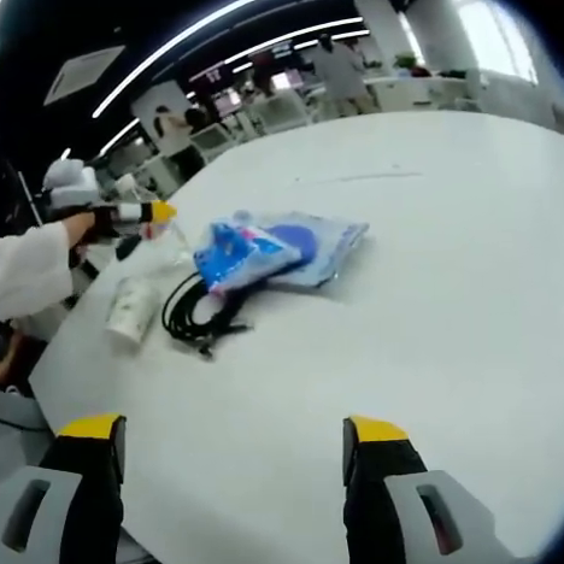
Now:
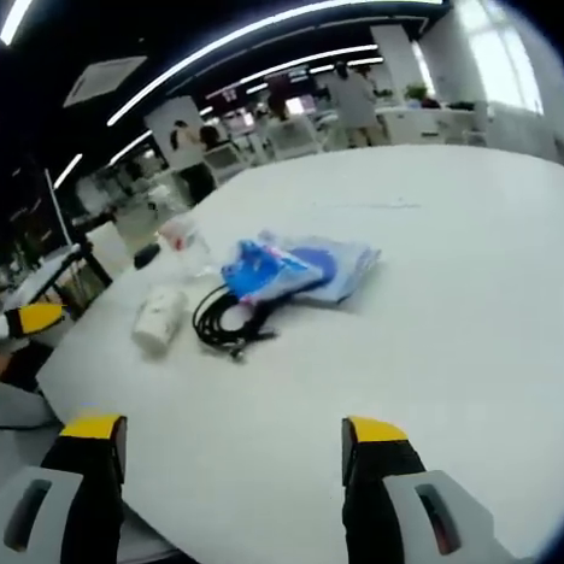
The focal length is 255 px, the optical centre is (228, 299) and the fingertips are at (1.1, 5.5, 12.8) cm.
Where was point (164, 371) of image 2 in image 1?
[139, 369]
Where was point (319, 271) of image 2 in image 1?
[297, 252]
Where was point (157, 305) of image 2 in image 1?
[126, 301]
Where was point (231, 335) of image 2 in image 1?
[202, 329]
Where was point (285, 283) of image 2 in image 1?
[255, 268]
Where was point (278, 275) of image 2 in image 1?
[248, 260]
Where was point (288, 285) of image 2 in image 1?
[260, 270]
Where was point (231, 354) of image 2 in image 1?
[200, 351]
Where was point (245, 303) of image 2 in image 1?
[214, 293]
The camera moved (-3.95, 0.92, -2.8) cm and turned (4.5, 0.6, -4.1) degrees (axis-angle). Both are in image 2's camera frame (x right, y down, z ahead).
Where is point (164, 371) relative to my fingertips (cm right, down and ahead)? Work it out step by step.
Match in image 1: (139, 369)
Lens distortion: too large to triangulate
Estimated depth ≈ 32.0 cm
Right of the camera ≈ -8.5 cm
Down from the camera ≈ 9.6 cm
Offset = (right, down, depth) − fingertips = (-8.5, 9.6, 32.0) − (1.1, 5.5, 12.8) = (-9.6, 4.1, 19.2) cm
Would the fingertips close on that exact spot? no
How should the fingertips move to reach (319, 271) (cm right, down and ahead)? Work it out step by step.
Match in image 1: (297, 252)
Lens distortion: too large to triangulate
Estimated depth ≈ 30.1 cm
Right of the camera ≈ 11.3 cm
Down from the camera ≈ -3.4 cm
Offset = (right, down, depth) − fingertips = (11.3, -3.4, 30.1) − (1.1, 5.5, 12.8) = (10.2, -8.9, 17.3) cm
Would the fingertips close on that exact spot? no
